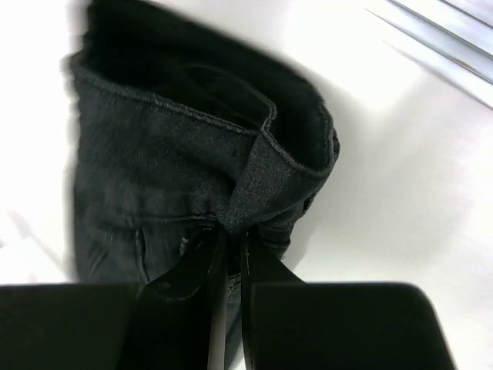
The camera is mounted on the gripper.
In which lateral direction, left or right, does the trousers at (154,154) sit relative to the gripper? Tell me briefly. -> Confirmed: left.
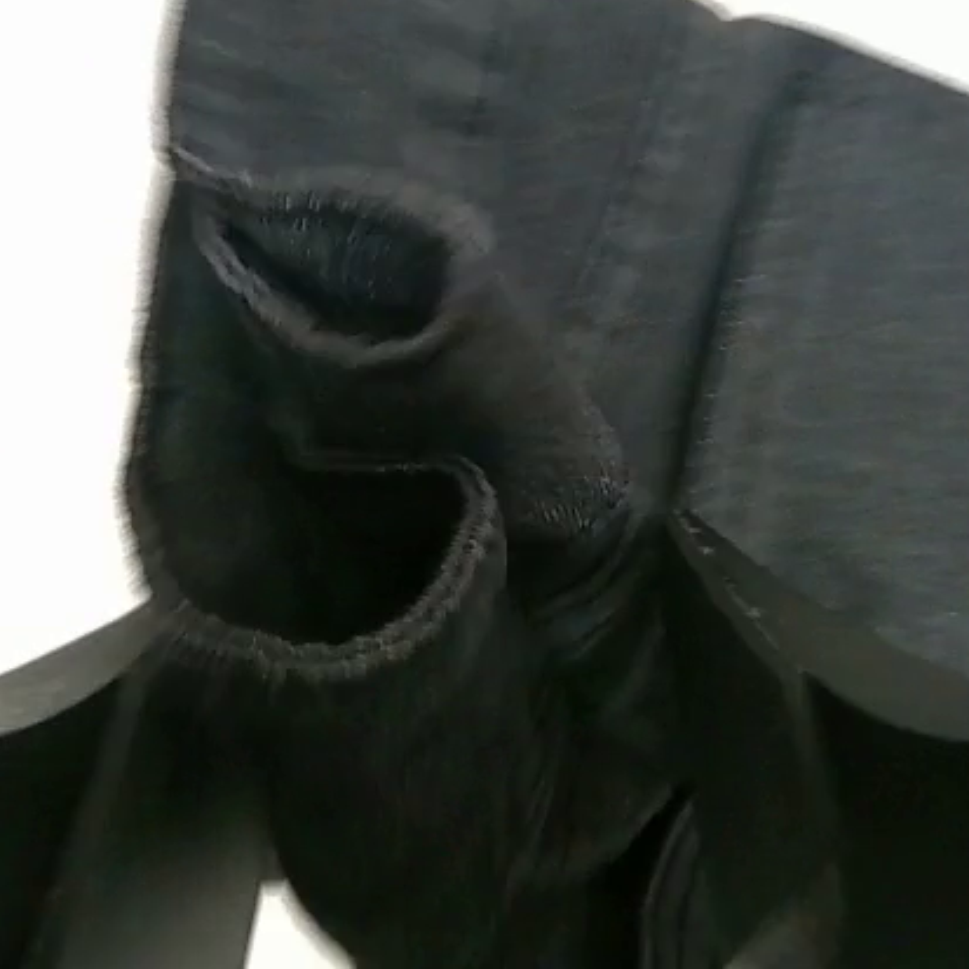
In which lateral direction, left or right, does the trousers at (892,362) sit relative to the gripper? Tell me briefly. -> Confirmed: right.
